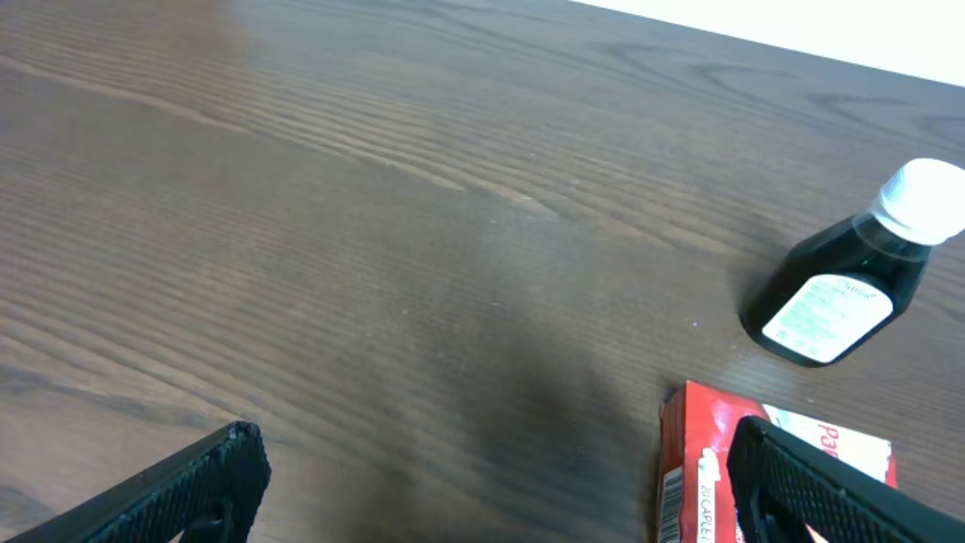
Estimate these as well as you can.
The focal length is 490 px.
Should you shift left or right to be lined up with the white cap at pixel (920, 202)? Use a full sentence.

To center on the white cap at pixel (920, 202), the arm must translate right.

Should you shift left or right to be lined up with the red box at pixel (701, 414)? Use a full sentence.

To center on the red box at pixel (701, 414), the arm must translate right.

Estimate the camera's range to the red box at pixel (701, 414). Use inches. Use a full sentence.

The red box at pixel (701, 414) lies at roughly 8.1 in from the camera.

How far vertically does the white cap at pixel (920, 202) sit from the gripper's forward line, in the gripper's own frame? Use inches. Use a full sentence.

For the arm to point straight at the white cap at pixel (920, 202), its up/down shift in the gripper's own frame is 0.5 in up.

Moving forward 2.3 in along where it's aimed, does the hand stay short of the white cap at pixel (920, 202)?

yep

